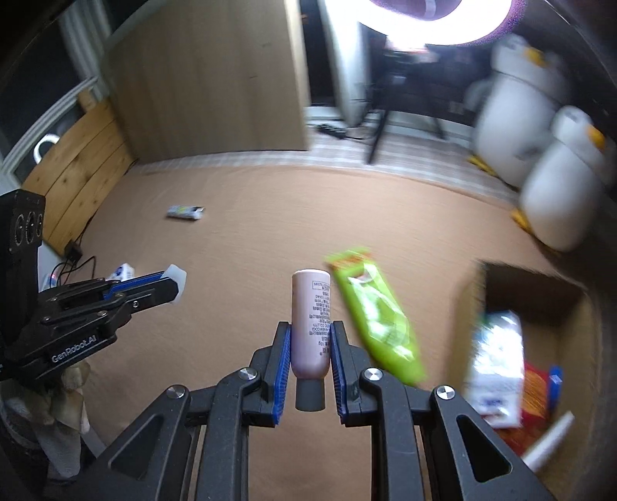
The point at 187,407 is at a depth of 2.4 in.
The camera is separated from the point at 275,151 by 16.1 in.
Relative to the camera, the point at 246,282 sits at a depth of 10.6 in.
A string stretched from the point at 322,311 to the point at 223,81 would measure 17.6 in.
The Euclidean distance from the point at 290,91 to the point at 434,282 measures 13.9 in.
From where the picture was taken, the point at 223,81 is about 12.4 in away.
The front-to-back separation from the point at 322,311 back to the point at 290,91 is 7.7 in.
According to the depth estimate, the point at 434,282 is 9.1 in from the camera.
